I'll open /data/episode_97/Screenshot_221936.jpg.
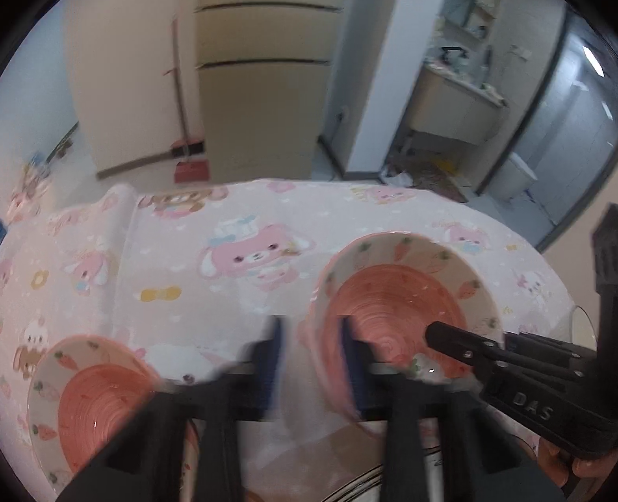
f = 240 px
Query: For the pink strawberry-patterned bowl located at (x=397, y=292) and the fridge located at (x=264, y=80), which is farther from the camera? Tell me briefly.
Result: the fridge
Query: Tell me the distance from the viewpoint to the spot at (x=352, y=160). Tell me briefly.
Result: About 130.7 cm from the camera.
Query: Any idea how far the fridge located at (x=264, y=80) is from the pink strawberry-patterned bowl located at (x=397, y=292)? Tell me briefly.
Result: Approximately 91.8 cm.
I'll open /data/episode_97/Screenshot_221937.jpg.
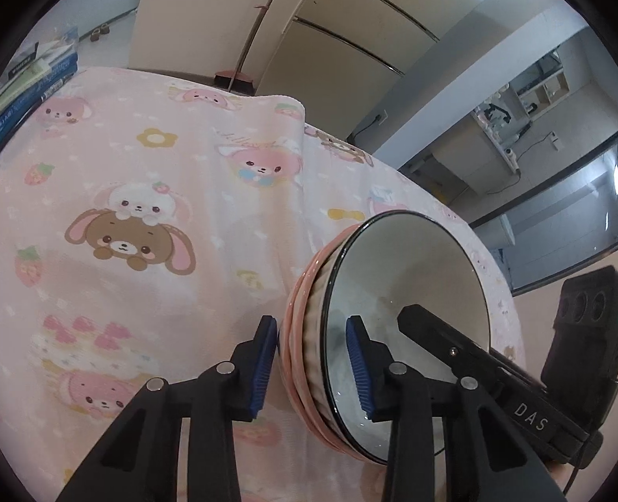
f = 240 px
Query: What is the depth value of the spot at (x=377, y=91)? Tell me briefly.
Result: It's 86.1 cm away.
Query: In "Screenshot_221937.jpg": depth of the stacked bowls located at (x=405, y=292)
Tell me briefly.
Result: That's 13.5 cm.
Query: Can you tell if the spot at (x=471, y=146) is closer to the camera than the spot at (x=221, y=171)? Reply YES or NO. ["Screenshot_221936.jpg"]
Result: NO
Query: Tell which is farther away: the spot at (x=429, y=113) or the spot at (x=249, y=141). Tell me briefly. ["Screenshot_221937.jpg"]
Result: The more distant is the spot at (x=429, y=113).
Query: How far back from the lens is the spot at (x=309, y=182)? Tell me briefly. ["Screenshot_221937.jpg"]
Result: Roughly 21.1 cm from the viewpoint.
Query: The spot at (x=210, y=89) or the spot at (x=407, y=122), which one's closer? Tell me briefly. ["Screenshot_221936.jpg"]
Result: Closer: the spot at (x=210, y=89)
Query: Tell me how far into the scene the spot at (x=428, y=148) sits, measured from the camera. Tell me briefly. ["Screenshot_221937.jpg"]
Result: I'd estimate 133.6 cm.
